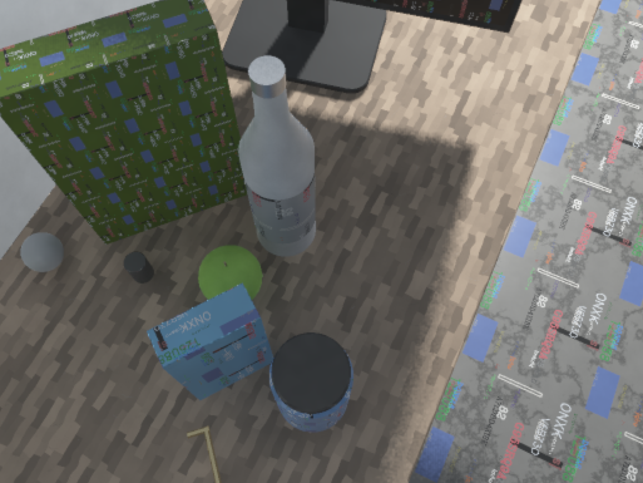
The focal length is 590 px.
range offset the spot at 371,16 behind the hex key at 211,451	10 inches
range offset the ball at 41,252 behind the jar at 311,382	6 inches
range offset the cylinder at 138,267 behind the spot at 179,333	7 inches
line length the ball at 41,252 to the jar at 311,382	15 inches
the spot at 89,13 depth estimate	45 inches
